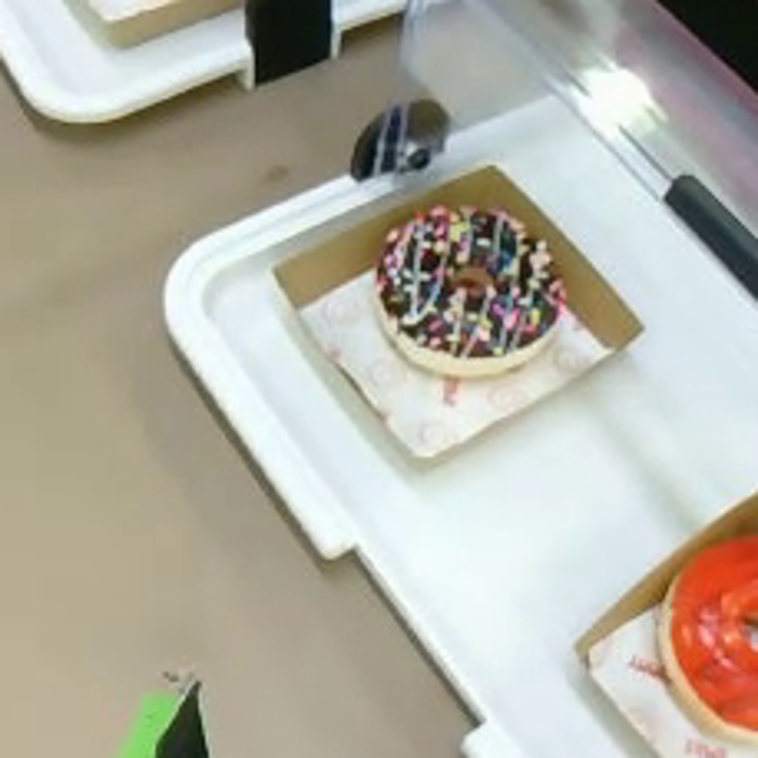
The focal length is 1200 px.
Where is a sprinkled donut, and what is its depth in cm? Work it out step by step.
Position in the image: (471, 289)
Endpoints: (379, 291), (561, 291)
Span in pixels = 561 − 379 = 182 px
Real span ≈ 9.1 cm
Depth = focal length × real span ÷ span in pixels = 1200 × 9.1 ÷ 182 = 60.0 cm
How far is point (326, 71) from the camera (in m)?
0.704
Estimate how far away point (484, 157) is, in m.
0.669
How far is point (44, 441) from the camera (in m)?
0.547
